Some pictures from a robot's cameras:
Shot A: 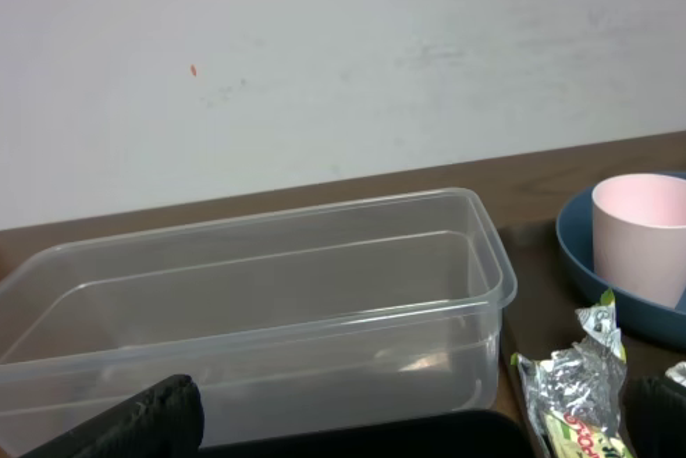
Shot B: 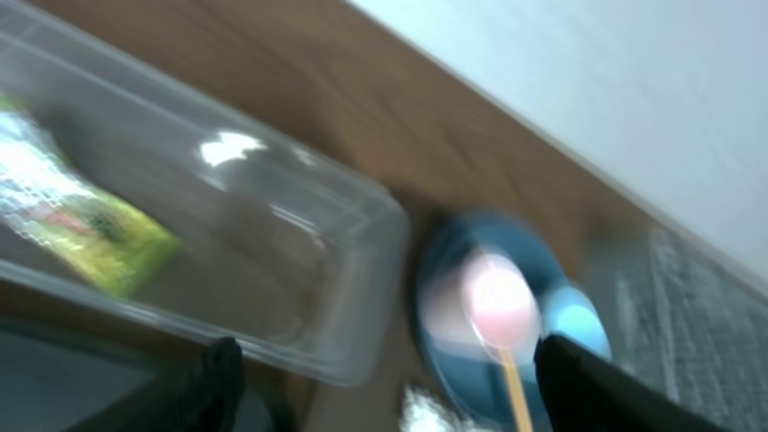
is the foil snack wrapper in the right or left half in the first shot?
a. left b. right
b
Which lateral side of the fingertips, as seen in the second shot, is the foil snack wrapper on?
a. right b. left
b
